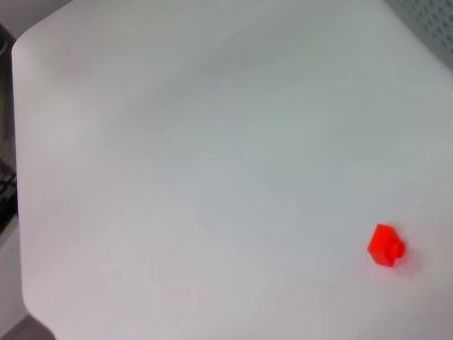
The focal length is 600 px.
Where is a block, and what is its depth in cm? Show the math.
Location: (386, 244)
Edges: (381, 264), (395, 230)
Size in pixels = √((395 - 381)² + (264 - 230)²) = 37 px
Physical size ≈ 1.9 cm
Depth = focal length · physical size / size in pixels = 600 · 1.9 / 37 = 30.8 cm
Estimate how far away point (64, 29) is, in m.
0.657
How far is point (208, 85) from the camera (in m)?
0.480
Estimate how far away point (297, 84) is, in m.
0.434
